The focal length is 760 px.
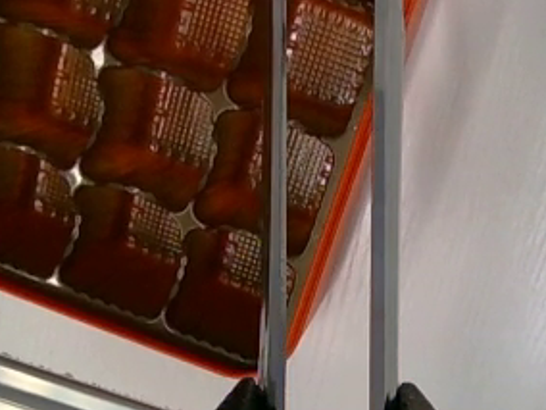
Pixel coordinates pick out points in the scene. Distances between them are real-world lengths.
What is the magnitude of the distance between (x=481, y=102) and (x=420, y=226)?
0.053 meters

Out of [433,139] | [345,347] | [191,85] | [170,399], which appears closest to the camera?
[191,85]

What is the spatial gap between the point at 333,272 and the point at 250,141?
64mm

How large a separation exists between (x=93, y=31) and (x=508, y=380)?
0.215 meters

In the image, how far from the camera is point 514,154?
0.283 meters

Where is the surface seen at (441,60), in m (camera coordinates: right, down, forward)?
(0.063, -0.053, 0.283)

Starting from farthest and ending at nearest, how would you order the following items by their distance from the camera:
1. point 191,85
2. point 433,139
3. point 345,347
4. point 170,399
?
point 170,399 → point 345,347 → point 433,139 → point 191,85

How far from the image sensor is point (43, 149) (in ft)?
0.969

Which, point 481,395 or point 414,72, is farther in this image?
point 481,395

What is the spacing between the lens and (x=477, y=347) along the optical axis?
302mm

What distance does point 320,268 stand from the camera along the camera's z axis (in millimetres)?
257

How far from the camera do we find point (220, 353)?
10.70 inches

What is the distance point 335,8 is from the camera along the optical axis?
28.3cm

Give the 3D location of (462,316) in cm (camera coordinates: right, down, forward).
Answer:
(7.8, 4.6, 30.1)

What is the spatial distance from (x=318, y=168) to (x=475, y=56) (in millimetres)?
71

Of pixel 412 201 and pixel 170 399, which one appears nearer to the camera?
pixel 412 201

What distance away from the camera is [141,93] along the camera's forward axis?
29.8cm

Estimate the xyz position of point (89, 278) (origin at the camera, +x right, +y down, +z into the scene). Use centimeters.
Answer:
(-6.8, 2.8, 28.8)

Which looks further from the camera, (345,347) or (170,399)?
(170,399)

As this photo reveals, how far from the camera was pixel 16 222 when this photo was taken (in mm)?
312

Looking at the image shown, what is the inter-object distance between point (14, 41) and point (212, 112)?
7.4 cm

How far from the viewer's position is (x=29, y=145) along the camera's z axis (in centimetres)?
29.7

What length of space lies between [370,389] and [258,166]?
0.350 feet
